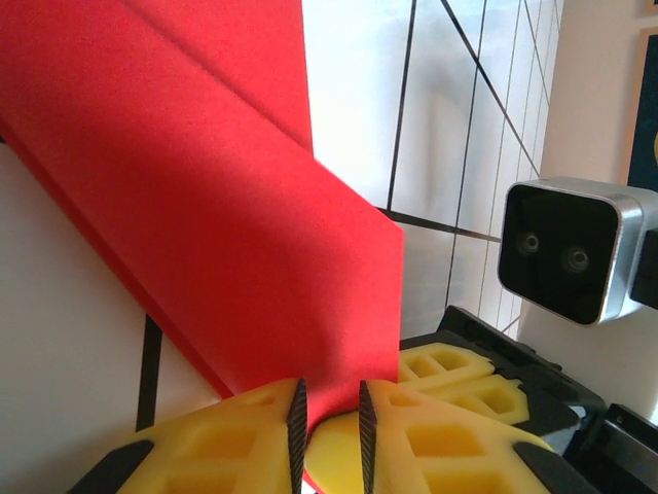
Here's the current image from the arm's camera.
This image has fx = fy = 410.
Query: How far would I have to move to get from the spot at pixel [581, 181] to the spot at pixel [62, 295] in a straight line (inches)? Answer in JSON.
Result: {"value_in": 6.1}
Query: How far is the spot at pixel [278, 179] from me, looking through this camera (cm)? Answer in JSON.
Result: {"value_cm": 8.3}
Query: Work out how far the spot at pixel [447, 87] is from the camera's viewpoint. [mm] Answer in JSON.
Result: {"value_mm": 200}
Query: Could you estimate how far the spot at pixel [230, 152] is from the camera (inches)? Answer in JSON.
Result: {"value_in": 3.1}
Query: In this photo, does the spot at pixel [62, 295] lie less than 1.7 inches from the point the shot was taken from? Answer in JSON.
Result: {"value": false}
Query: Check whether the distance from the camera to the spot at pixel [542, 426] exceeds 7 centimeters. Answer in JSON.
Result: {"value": true}
